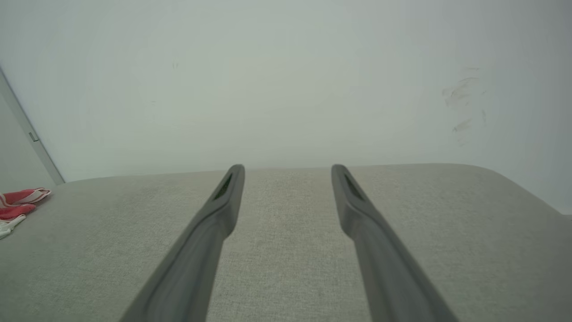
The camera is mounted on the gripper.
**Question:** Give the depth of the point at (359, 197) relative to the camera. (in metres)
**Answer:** 0.084 m.

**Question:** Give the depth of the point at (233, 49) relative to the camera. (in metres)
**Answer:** 0.554 m.

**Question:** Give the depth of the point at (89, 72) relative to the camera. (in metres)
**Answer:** 0.629 m.

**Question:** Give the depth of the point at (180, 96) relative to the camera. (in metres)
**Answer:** 0.621 m.

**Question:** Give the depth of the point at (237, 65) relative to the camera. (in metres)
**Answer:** 0.568 m.

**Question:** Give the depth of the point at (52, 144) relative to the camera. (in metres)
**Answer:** 0.758 m.

